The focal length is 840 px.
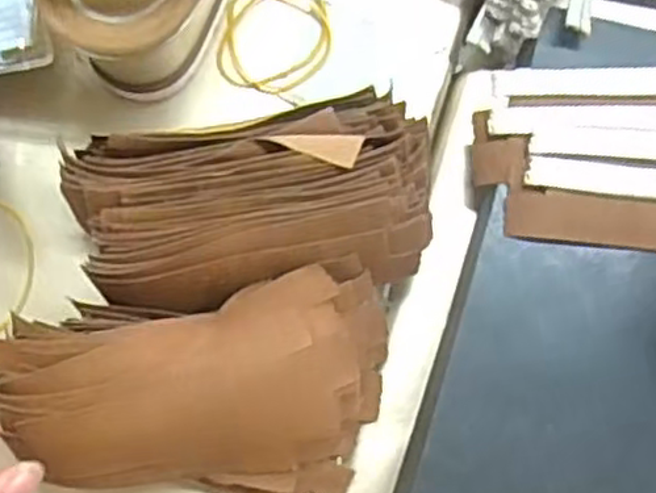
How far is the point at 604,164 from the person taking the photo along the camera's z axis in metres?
0.334

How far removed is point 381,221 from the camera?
31.0 cm

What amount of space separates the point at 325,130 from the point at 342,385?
9.5cm

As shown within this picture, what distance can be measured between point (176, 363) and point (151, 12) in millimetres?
125

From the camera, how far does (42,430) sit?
286mm

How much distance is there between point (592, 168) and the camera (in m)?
0.334

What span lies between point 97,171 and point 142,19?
0.058 meters

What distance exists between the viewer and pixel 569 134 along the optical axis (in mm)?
336

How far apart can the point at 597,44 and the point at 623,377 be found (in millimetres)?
134

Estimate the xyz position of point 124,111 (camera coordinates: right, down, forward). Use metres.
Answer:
(-0.089, -0.058, 0.366)

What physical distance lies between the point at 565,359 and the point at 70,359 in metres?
0.186

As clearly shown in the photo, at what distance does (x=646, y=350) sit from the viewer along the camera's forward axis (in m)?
0.330

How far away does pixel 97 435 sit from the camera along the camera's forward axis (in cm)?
28.8

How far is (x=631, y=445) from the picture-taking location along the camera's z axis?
12.68 inches

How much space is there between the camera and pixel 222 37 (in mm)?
368

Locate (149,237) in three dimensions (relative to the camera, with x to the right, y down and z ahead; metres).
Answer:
(-0.065, -0.003, 0.303)

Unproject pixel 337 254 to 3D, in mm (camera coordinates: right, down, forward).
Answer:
(3, 4, 313)
